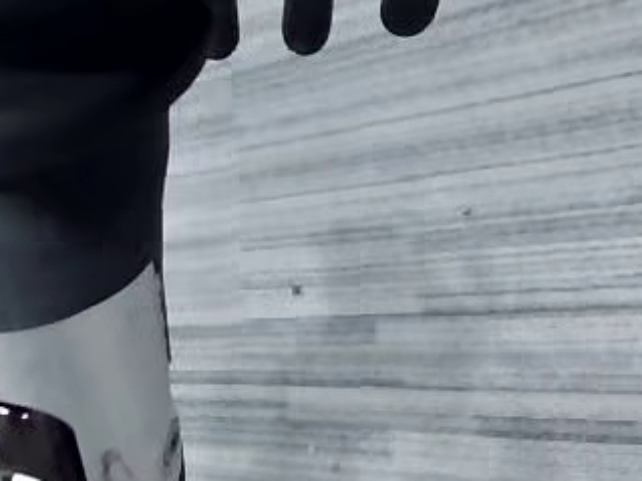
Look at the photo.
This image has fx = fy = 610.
Relative to the camera, pixel column 377, row 318 sits at a depth of 58.6 cm.
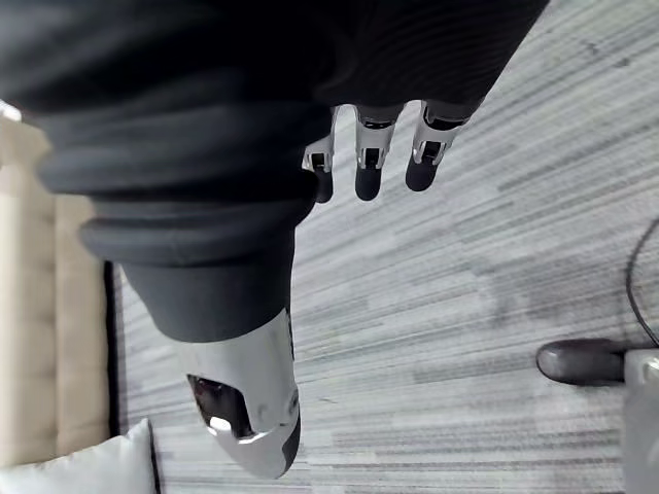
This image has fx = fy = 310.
Relative to the camera, pixel column 381, row 272 sits at a depth of 67.0 cm.
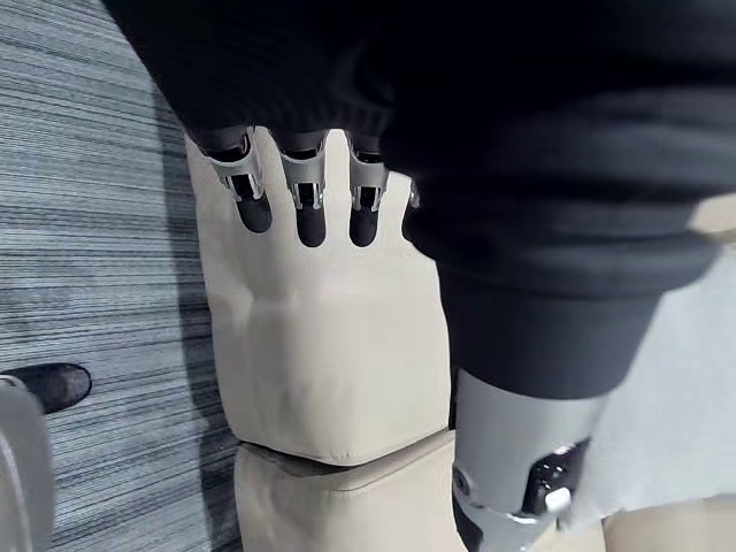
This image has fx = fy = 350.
Relative to the camera, pixel column 284, row 252 sits at a depth of 38.5 cm.
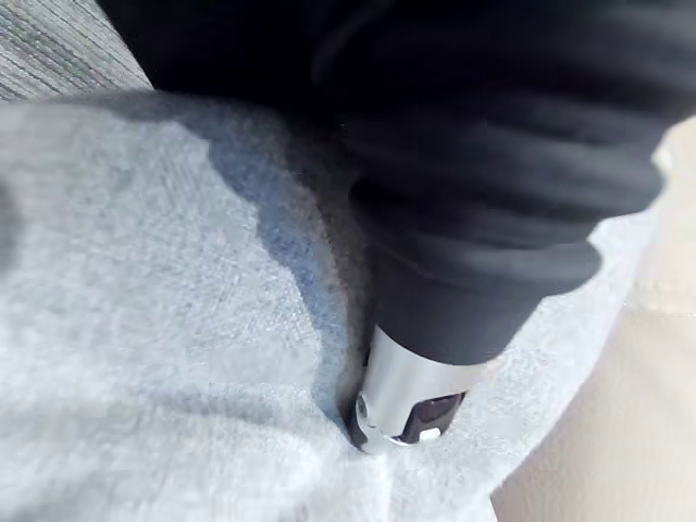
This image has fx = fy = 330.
Relative to the camera, pixel column 20, row 317 sits at a depth of 6.8 cm.
